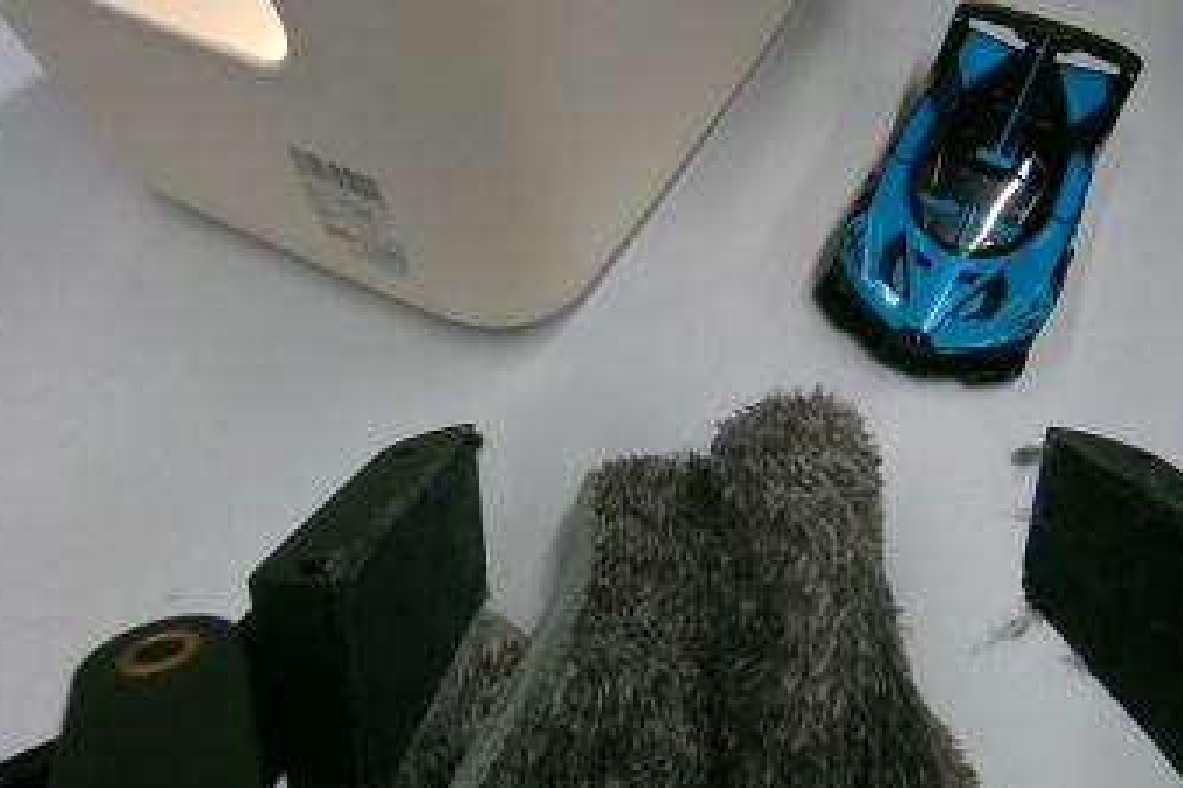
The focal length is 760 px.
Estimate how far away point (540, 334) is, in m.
0.233
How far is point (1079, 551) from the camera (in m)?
0.091
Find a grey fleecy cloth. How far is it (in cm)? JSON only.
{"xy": [708, 712], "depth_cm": 14.8}
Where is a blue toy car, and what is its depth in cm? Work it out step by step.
Location: (943, 274)
Edge pixels: (887, 152), (1073, 234)
Span in the image = sqrt((1073 - 887)**2 + (234 - 152)**2) = 203 px
Actual span ~ 6.4 cm
Distance from the camera = focal length * actual span / span in the image = 760 * 6.4 / 203 = 24.0 cm
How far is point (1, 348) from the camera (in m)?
0.221
